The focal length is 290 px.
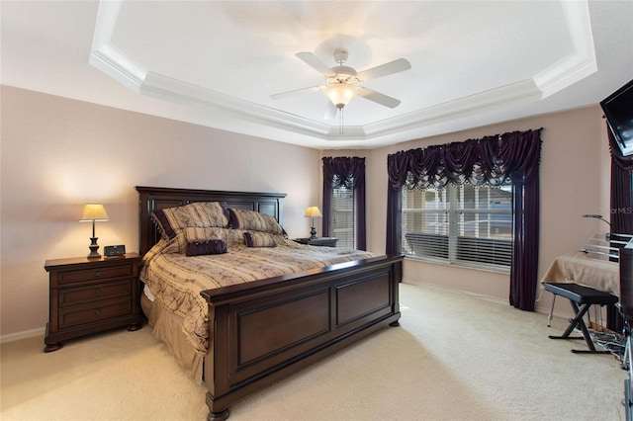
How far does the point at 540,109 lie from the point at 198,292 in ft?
13.8

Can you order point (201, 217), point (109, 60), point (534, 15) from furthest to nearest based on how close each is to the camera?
point (201, 217), point (109, 60), point (534, 15)

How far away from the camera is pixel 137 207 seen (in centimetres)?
362

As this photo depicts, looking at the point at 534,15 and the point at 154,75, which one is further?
the point at 154,75

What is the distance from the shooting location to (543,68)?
285cm

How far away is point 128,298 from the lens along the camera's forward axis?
3.08 metres

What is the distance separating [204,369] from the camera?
1939 mm

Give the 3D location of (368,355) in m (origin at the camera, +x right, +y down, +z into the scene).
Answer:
(0.47, 1.31, 2.61)

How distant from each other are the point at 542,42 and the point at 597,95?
1.30 m

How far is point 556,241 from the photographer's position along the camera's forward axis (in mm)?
3652

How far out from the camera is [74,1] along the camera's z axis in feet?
5.74

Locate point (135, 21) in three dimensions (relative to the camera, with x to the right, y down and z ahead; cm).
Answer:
(-135, -141, 215)

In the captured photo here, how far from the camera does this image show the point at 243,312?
6.41ft

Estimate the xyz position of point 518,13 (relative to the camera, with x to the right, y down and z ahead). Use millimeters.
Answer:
(1426, -1391, 2039)

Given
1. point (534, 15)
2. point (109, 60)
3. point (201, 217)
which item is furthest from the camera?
point (201, 217)

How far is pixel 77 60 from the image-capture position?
2.42m

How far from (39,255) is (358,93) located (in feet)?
11.9

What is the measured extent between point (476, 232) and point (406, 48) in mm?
3097

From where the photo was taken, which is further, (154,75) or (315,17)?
(154,75)

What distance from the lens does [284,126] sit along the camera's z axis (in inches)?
174

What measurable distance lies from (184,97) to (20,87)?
1509mm

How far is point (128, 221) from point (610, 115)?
512 centimetres

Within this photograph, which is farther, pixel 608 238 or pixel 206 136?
pixel 206 136
